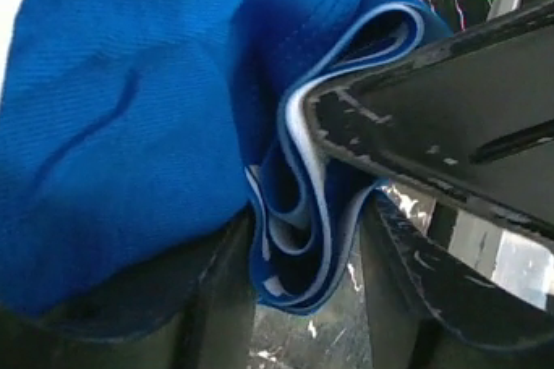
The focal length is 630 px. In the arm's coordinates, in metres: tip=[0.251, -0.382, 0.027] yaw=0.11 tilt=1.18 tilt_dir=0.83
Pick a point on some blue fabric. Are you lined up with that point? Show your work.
Blue fabric: at (172, 41)
Where the gripper would land if lowered vertically: (305, 202)
Gap right in the picture: about -0.045 m
Gap up in the picture: about 0.040 m
Picture right, in the arm's axes = (cos(yaw), sin(yaw)) = (cos(0.11), sin(0.11)) = (0.994, 0.110)
Picture up, in the arm's axes = (-sin(yaw), cos(yaw)) = (-0.110, 0.994)
Move = gap right * picture right + gap up * picture up = -0.045 * (0.994, 0.110) + 0.040 * (-0.110, 0.994) = (-0.049, 0.035) m
Target = tip + move = (0.251, -0.382) + (-0.049, 0.035) = (0.202, -0.347) m
Length of the move = sqrt((-0.049)^2 + 0.035^2) = 0.060 m
Lined up (within 0.02 m)? 0.060 >= 0.02, so no
